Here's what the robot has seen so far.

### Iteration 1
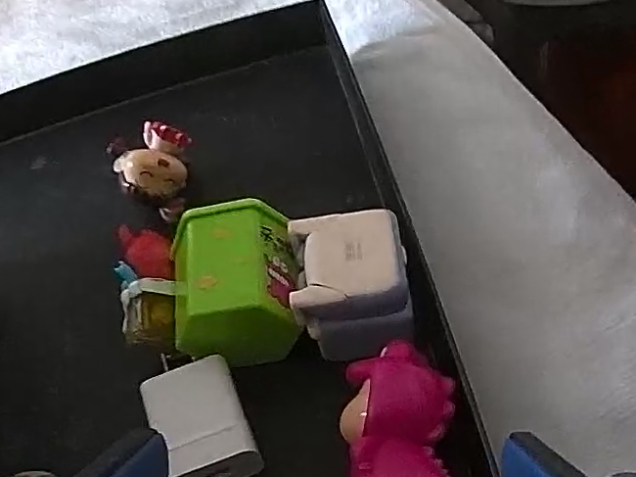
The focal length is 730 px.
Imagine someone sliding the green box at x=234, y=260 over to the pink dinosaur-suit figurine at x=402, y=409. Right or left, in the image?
right

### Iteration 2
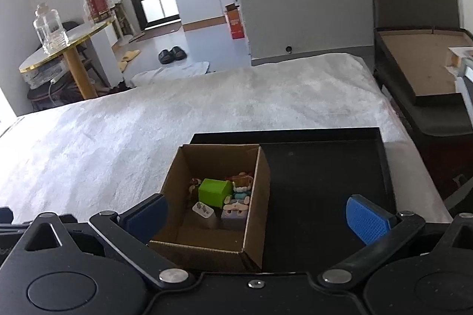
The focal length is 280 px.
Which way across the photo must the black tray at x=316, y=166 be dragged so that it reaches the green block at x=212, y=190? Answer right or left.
left
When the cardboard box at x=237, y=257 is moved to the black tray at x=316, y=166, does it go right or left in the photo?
right
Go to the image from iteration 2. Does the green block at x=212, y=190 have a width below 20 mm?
no
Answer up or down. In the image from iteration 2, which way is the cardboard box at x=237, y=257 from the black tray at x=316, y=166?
down
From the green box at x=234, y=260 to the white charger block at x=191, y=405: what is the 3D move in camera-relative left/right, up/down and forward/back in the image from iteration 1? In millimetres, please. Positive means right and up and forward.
-15, -52, -7
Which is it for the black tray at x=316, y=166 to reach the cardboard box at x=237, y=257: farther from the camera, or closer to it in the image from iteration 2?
closer
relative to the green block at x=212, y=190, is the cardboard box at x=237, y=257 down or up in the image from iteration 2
down
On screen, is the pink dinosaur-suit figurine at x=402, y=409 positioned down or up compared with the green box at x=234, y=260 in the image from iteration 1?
down
